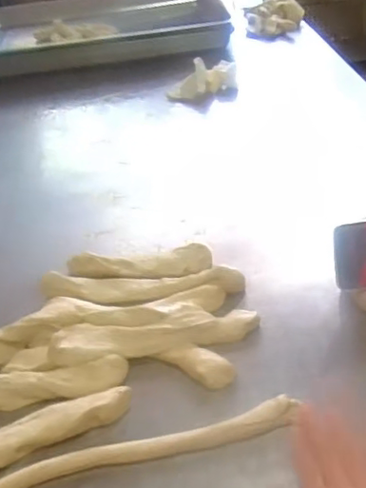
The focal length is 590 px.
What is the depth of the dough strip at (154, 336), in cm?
61.0
